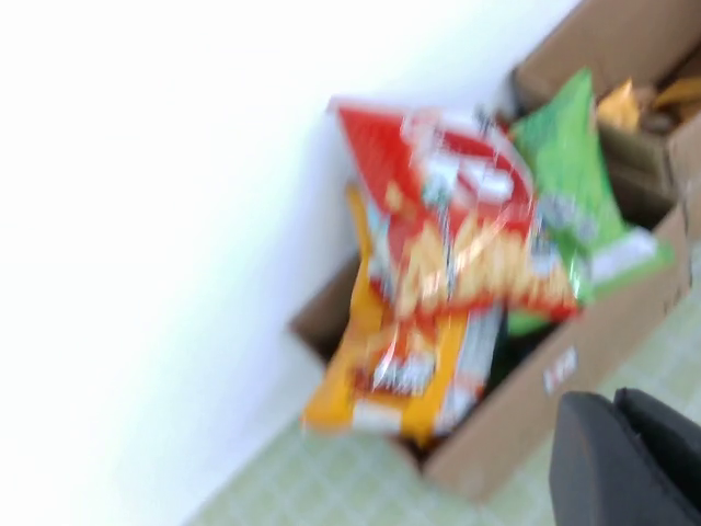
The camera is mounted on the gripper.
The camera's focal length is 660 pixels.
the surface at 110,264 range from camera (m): 0.513
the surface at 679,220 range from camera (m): 0.529
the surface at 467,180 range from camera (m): 0.475
